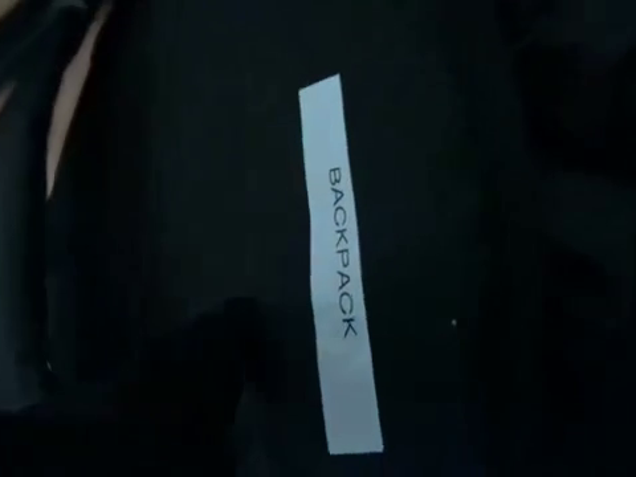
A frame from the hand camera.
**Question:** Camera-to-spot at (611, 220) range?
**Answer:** 12.0 centimetres

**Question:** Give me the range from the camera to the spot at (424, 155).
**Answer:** 10.3 centimetres

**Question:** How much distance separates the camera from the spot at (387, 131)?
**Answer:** 10.9 centimetres

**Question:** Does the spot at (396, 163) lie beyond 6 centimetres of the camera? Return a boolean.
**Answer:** True

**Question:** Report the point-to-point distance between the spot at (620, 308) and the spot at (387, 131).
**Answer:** 7.9 centimetres

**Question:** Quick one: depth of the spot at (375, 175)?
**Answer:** 10.6 centimetres

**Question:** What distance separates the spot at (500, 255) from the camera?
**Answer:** 9.1 centimetres

